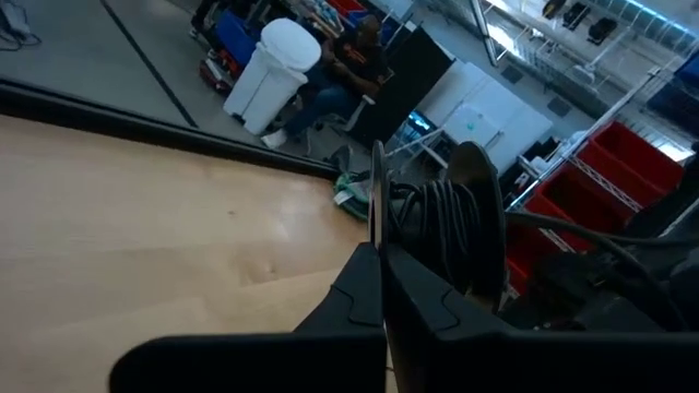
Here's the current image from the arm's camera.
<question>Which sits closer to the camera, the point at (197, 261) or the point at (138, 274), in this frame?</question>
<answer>It's the point at (138, 274).</answer>
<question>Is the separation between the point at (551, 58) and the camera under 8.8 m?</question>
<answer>Yes.</answer>
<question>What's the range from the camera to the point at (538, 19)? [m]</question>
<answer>About 3.76 m from the camera.</answer>
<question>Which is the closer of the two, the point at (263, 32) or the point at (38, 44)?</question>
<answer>the point at (38, 44)</answer>
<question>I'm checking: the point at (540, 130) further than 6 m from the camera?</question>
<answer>No.</answer>
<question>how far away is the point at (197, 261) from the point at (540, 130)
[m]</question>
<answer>My estimate is 4.68 m.</answer>
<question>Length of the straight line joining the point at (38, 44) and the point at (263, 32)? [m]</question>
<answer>roughly 1.29 m</answer>
